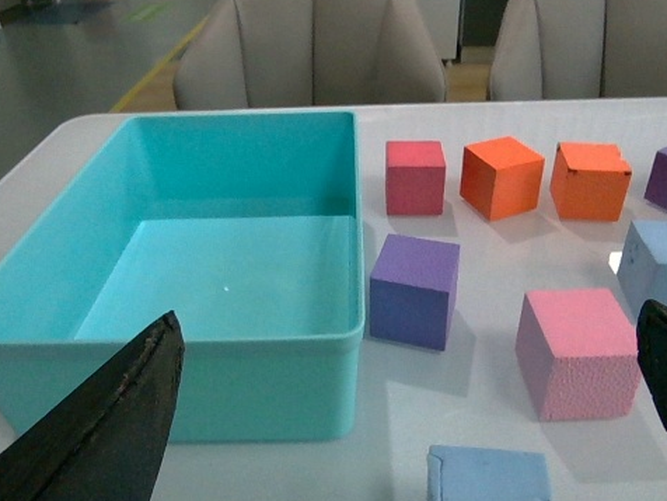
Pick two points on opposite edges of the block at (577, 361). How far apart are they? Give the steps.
Real size ≈ 8.3 cm
Endpoints: (575, 289), (580, 418)
Size in the image = √((580 - 575)² + (418 - 289)²) = 129 px
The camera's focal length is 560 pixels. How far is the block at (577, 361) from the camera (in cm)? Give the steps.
Depth = focal length · real size / size in the image = 560 · 8.3 / 129 = 36.0 cm
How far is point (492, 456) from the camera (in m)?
0.280
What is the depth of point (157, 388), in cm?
8.8
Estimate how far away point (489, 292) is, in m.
0.483
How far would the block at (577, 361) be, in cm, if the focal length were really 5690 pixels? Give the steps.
Depth = focal length · real size / size in the image = 5690 · 8.3 / 129 = 366.1 cm
